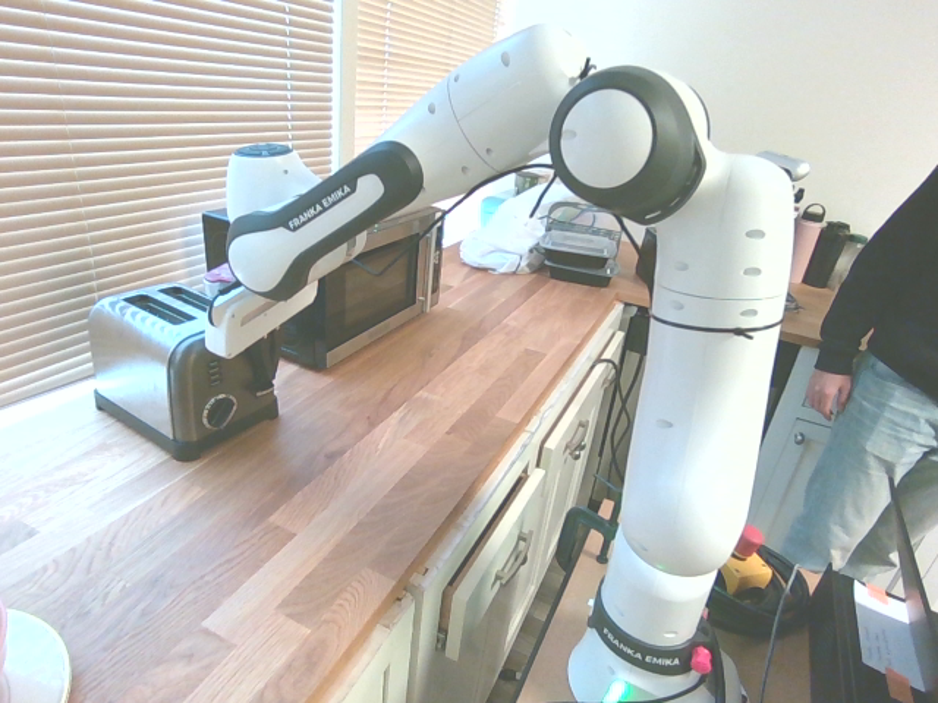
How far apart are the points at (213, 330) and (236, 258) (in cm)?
16.0
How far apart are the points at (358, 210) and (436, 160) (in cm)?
8.9
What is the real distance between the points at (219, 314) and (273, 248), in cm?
17.6
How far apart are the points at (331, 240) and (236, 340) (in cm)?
25.6
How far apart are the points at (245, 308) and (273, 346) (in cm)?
11.8
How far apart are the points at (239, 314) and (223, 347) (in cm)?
4.8
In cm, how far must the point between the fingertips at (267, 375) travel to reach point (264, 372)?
1.7
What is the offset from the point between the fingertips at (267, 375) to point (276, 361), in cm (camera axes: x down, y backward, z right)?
-2.3, 1.5, 1.8
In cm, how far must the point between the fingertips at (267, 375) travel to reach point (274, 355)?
4.5
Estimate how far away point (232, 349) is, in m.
0.748
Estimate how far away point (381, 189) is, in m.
0.543
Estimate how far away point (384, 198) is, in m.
0.546
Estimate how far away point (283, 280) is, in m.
0.612
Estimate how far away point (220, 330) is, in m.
0.728
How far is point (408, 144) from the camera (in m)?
0.535
